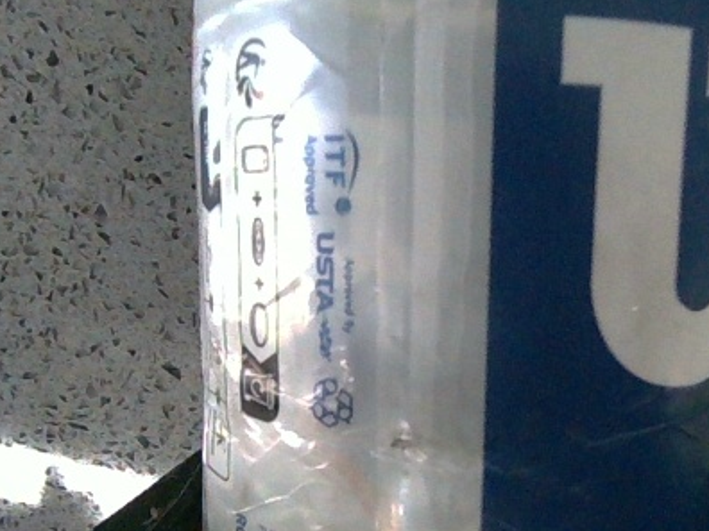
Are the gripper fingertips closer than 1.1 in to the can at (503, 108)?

No.

